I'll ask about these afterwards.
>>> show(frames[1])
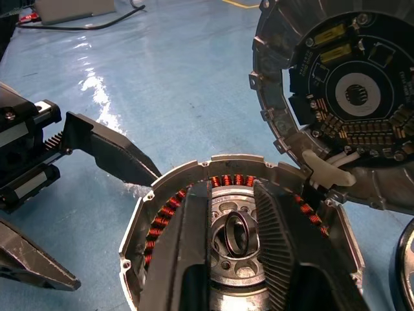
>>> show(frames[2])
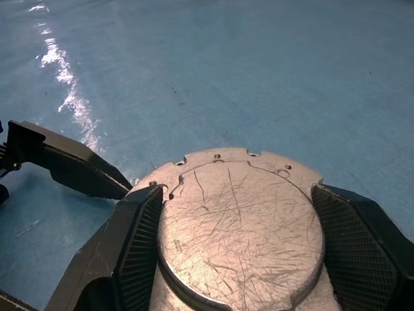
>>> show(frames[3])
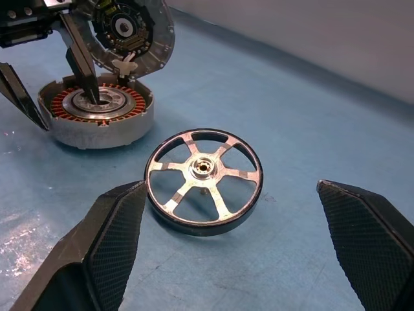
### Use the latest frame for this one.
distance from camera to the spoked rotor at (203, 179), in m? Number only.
0.179

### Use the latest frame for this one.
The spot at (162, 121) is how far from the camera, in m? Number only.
0.272

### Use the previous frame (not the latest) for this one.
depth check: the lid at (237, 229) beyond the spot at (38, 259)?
no

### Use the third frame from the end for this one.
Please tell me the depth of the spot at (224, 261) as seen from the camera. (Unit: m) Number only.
0.106

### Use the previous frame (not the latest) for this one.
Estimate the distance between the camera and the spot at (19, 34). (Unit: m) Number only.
0.341

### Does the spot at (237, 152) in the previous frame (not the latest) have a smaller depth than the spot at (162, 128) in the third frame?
yes

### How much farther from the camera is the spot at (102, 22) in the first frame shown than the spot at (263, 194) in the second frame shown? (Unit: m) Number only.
0.429

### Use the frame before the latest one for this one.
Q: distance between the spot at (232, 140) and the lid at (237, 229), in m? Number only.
0.120

